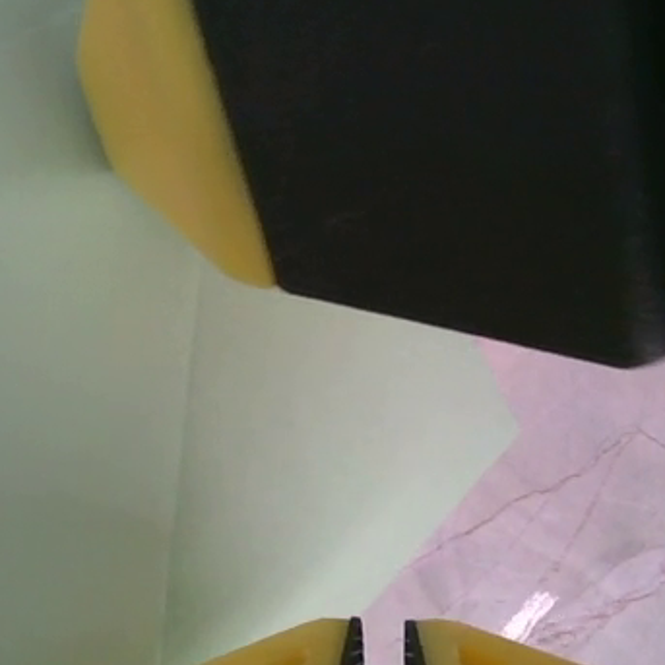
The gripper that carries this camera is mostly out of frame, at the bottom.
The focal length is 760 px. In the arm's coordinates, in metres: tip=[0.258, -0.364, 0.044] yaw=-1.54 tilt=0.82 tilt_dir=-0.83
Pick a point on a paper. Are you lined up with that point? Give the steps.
Paper: pixel (74, 462)
Going straight down, the gripper lands at: (280, 615)
Gap right in the picture ≈ -0.029 m
Gap up in the picture ≈ 0.024 m
Picture right, in the arm's axes = (cos(yaw), sin(yaw)) = (cos(-1.54), sin(-1.54)) = (0.031, -1.000)
Picture up, in the arm's axes = (-sin(yaw), cos(yaw)) = (1.000, 0.031)
Move = gap right · picture right + gap up · picture up = -0.029 · (0.031, -1.000) + 0.024 · (1.000, 0.031) = (0.023, 0.030) m
Goal = tip + move = (0.258, -0.364) + (0.023, 0.030) = (0.281, -0.334) m
Distance to move = √(0.023² + 0.030²) = 0.038 m
Lined up (within 0.02 m)? 0.038 ≥ 0.02, so no
